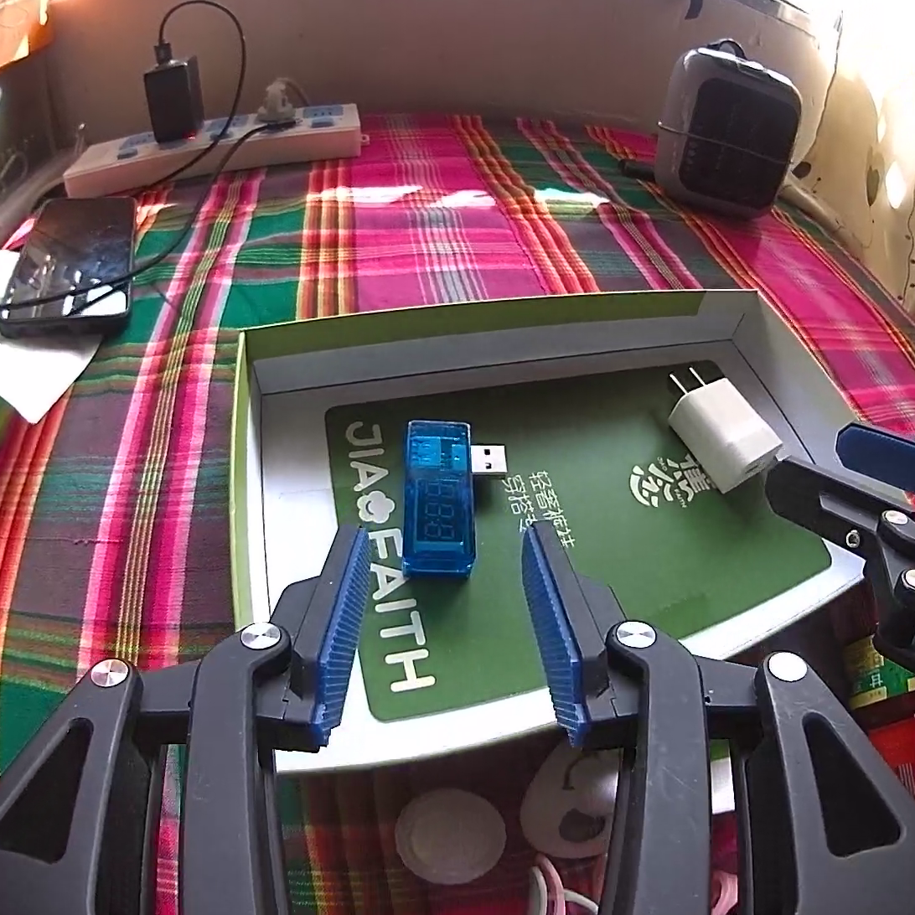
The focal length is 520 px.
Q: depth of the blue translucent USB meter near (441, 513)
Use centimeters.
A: 15 cm
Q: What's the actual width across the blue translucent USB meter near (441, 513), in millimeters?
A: 21 mm
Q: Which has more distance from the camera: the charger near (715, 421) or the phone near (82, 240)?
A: The phone
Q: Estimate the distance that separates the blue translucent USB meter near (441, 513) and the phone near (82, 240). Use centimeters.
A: 27 cm
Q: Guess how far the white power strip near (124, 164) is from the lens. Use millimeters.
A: 317 mm
